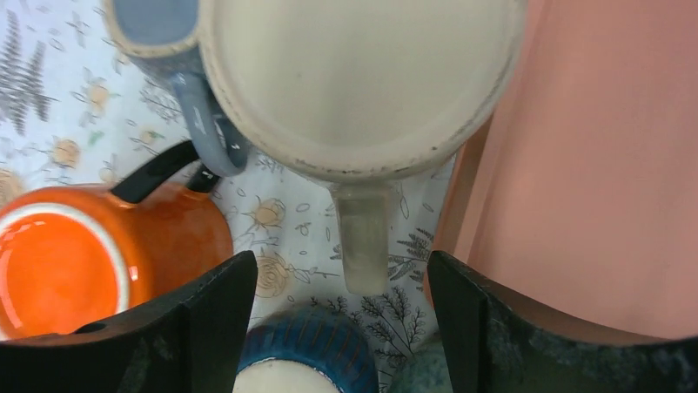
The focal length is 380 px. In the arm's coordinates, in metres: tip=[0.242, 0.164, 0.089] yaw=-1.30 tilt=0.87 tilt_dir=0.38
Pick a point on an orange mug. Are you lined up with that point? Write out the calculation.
Orange mug: pixel (87, 248)
Spot straight below the gripper: (358, 243)
Gap right in the picture: about -0.103 m
Gap up in the picture: about 0.005 m
Picture right, in the arm's axes = (cos(yaw), sin(yaw)) = (cos(-1.30), sin(-1.30)) = (0.267, -0.964)
Picture up, in the arm's axes = (-sin(yaw), cos(yaw)) = (0.964, 0.267)
Move = gap right * picture right + gap up * picture up = -0.103 * (0.267, -0.964) + 0.005 * (0.964, 0.267) = (-0.023, 0.101) m
Target = tip + move = (0.242, 0.164) + (-0.023, 0.101) = (0.219, 0.265) m
Length of the move = sqrt((-0.023)^2 + 0.101^2) = 0.104 m
Lined up (within 0.02 m)? 0.104 >= 0.02, so no
